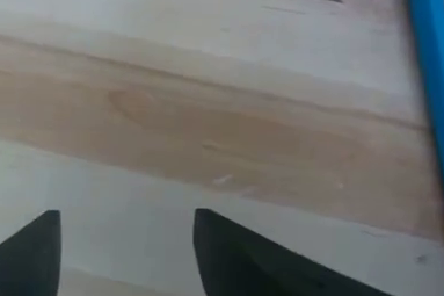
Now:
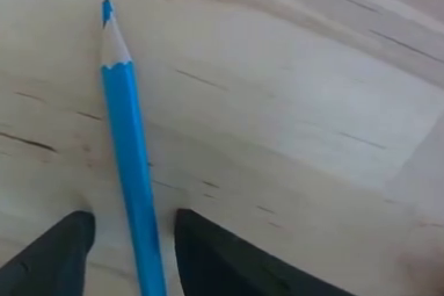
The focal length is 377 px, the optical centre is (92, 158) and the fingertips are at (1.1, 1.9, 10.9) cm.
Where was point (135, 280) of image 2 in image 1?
[428, 134]
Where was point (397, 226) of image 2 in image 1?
out of view
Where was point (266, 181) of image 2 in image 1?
out of view
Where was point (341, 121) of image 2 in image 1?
out of view
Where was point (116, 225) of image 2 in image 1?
[403, 71]
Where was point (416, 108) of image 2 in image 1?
out of view
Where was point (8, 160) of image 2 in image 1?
[303, 19]
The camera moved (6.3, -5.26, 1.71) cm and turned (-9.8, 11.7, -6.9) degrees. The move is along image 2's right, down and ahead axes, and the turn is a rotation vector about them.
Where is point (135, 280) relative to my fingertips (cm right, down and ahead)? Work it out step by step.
Same point in image 1: (428, 134)
Lens distortion: small
Corrected for the turn = (428, 134) rotated by (9.8, -11.7, 6.9) degrees = (318, 108)
Disparity in x = 318 - 135 = 183 px
Pixels from centre = 318 - 92 = 226 px
Depth = (focal length * move right - pixels from centre * move ahead) / disparity = (377 * 6.3 - 226 * 1.71) / 183 = (2375.1 - 386.46) / 183 = 1988.64 / 183 = 10.9 cm
Right of the camera = (x - centre x) * depth / focal length = (135 - 92) * 10.9 / 377 = 1.2 cm
Down from the camera = (y - centre y) * depth / focal length = (280 - 158) * 10.9 / 377 = 3.5 cm
From the fingertips = (right, down, depth) - fingertips = (1.2, 3.5, 10.9) - (1.1, 1.9, 10.9) = (0.1, 1.6, 0.0) cm
Between the fingers? maybe
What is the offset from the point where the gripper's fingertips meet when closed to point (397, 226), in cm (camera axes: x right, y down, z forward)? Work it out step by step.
Same point in image 1: out of view, so can't triangulate
Estimated depth ~ 10.4 cm
Right of the camera = (x - centre x) * depth / focal length = (397 - 92) * 10.4 / 377 = 8.4 cm
Down from the camera = (y - centre y) * depth / focal length = (226 - 158) * 10.4 / 377 = 1.9 cm
From the fingertips = (right, down, depth) - fingertips = (8.4, 1.9, 10.4) - (1.1, 1.9, 10.9) = (7.3, 0.0, -0.5) cm
Between the fingers? no
